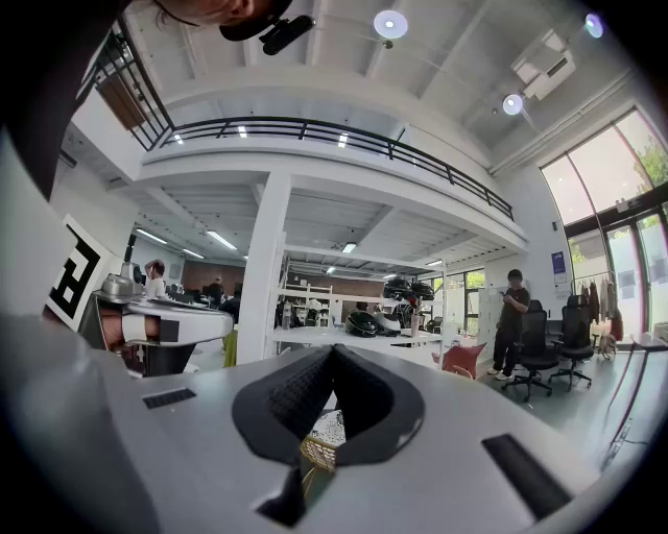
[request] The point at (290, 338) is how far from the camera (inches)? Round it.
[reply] Depth: 49 in.
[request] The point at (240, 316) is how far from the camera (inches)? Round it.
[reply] Depth: 44 in.
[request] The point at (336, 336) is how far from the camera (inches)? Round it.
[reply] Depth: 55 in.
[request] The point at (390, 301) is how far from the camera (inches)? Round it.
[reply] Depth: 57 in.
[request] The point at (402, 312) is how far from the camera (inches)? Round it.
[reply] Depth: 64 in.
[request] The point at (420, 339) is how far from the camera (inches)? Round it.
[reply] Depth: 56 in.
